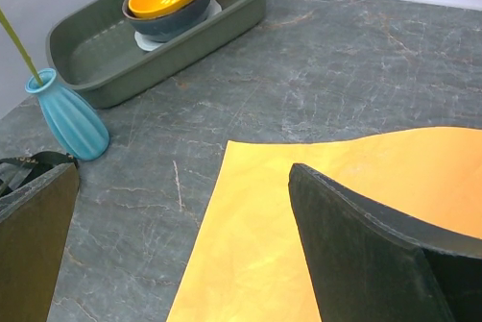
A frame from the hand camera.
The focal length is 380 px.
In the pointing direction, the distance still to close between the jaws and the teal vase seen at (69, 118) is 8 in.
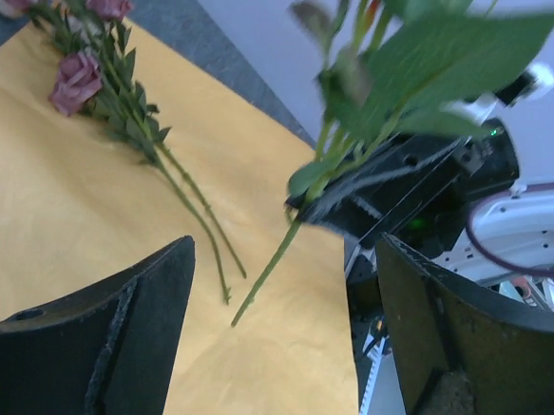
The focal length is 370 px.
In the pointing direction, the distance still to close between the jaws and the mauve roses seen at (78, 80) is 11 in.
